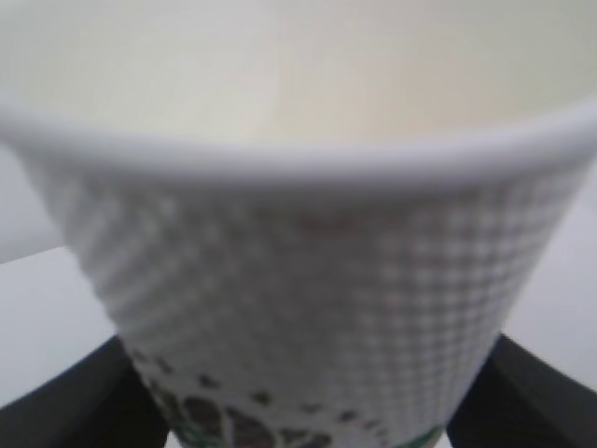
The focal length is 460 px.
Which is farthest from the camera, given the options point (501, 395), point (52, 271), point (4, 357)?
point (52, 271)

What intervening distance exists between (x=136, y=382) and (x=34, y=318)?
0.740 feet

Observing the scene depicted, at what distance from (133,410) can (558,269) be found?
301mm

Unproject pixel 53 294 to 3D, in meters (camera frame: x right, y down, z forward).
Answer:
(-0.151, 0.053, 0.285)

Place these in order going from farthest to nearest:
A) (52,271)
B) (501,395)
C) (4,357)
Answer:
(52,271)
(4,357)
(501,395)

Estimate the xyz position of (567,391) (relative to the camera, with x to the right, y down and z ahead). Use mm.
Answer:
(42, 29, 73)

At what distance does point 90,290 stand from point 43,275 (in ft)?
0.128

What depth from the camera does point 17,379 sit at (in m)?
0.235

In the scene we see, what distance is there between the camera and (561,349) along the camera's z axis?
252 mm

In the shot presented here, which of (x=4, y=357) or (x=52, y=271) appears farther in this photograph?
(x=52, y=271)

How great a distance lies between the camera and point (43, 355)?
0.811ft

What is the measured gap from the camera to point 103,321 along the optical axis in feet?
0.876

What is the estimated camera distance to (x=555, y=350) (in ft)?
0.825

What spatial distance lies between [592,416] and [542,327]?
22.4 centimetres

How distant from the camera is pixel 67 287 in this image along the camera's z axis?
0.950 feet

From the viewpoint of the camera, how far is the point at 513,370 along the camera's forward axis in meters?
0.079

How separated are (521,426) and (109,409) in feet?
0.215

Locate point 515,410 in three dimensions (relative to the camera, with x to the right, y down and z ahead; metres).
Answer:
(0.035, 0.032, 0.074)

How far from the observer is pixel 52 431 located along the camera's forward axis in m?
0.064

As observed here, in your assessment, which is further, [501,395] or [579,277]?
[579,277]

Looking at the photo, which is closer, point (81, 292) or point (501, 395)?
point (501, 395)

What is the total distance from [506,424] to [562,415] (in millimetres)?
12

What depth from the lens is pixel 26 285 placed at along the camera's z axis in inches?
11.48
